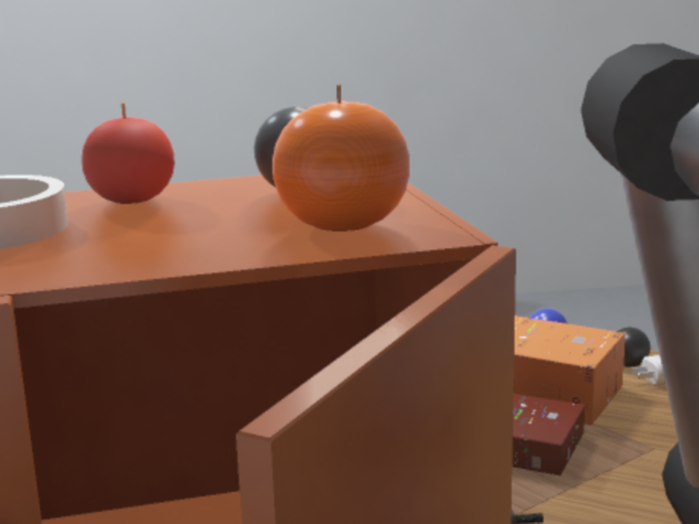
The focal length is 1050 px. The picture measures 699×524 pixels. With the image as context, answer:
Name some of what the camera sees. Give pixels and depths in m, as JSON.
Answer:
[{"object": "ball", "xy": [635, 346], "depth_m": 1.027}, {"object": "box", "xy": [545, 433], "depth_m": 0.852}]

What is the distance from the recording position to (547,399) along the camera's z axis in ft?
2.995

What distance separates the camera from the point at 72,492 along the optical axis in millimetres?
779

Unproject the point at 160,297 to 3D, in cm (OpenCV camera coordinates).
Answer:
(-13.7, 2.6, 75.5)

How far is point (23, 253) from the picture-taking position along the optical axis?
0.575 metres

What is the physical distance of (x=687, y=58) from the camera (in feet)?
1.621

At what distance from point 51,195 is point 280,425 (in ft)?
0.993

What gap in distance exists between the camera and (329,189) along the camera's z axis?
561 mm

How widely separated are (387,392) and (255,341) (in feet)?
1.189

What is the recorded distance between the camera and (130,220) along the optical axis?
64.0 cm

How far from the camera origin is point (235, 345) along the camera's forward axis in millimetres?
779

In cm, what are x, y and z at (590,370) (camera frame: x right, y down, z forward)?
(20.8, 9.4, 91.2)

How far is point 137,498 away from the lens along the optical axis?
794 mm
